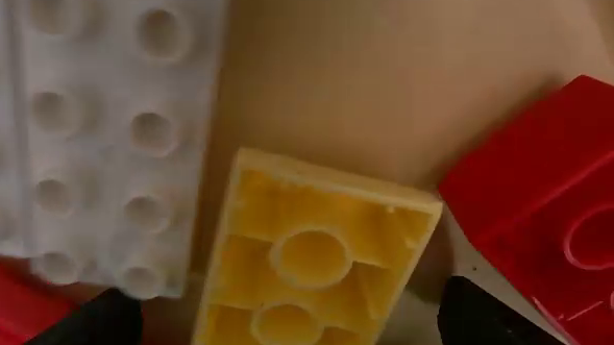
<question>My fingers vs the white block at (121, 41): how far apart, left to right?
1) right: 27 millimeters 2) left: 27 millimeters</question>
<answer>2) left: 27 millimeters</answer>
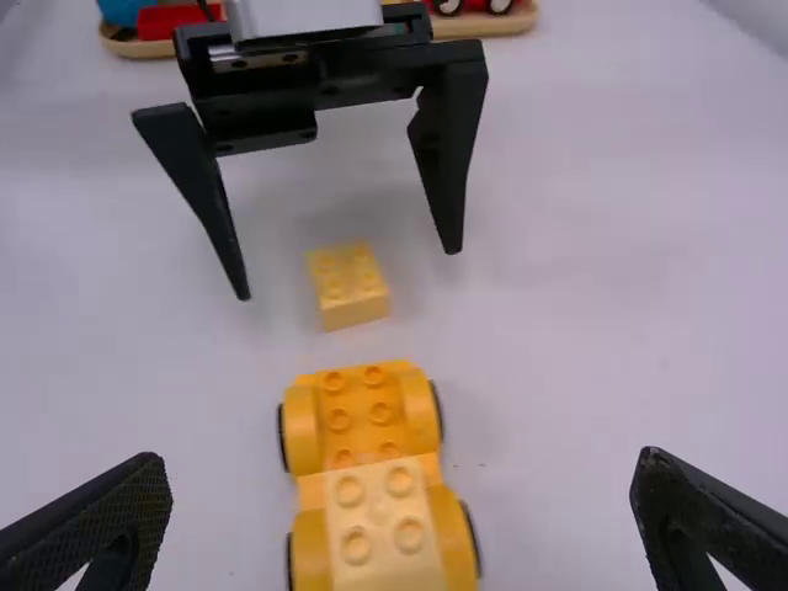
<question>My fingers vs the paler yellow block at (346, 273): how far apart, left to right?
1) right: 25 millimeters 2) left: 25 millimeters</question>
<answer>2) left: 25 millimeters</answer>
